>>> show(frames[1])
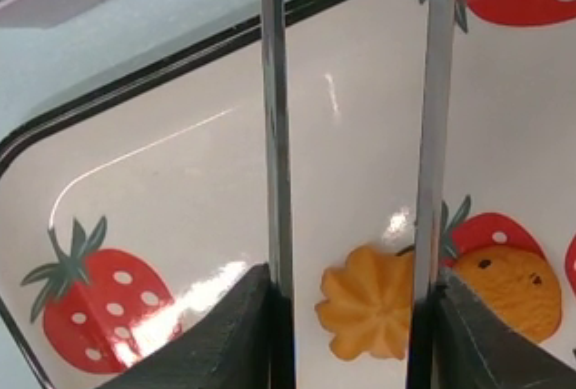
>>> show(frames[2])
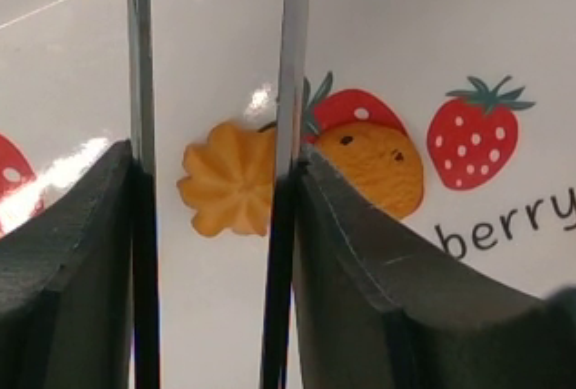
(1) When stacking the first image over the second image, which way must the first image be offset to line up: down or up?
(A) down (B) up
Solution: (B)
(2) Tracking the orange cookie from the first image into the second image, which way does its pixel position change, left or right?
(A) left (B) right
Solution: (A)
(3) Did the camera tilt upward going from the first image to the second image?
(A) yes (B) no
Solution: (B)
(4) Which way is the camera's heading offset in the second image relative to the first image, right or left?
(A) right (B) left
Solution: (A)
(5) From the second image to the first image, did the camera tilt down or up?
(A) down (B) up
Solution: (B)
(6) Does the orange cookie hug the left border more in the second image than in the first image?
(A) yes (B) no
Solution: (A)
